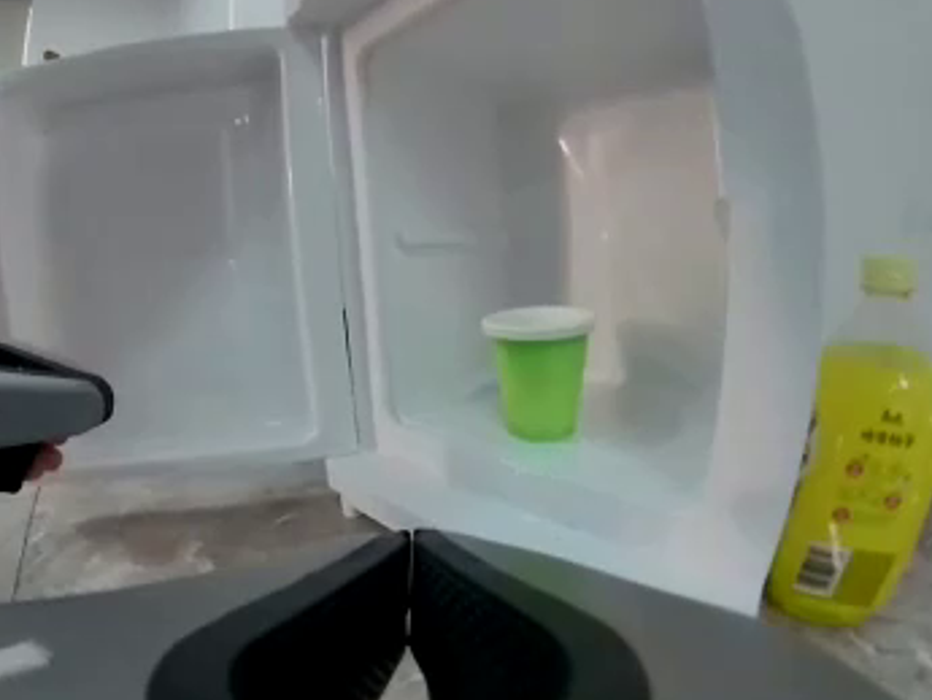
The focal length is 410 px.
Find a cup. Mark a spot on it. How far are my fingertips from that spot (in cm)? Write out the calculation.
Where the fingertips would meet: at (386, 521), depth ≈ 10.7 cm
Cup: at (536, 374), depth ≈ 24.2 cm
Ahead = object depth - fingertip depth = 24.2 - 10.7 = 13.5 cm
Right of the fingertips ≈ 8.3 cm
Down from the fingertips ≈ -2.6 cm
Straight-line distance = √(ahead² + right² + down²) = √(13.5² + 8.3² + (-2.6)²) = 16.1 cm
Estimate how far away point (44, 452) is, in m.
0.170
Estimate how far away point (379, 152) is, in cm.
29.5
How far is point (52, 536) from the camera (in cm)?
26.3
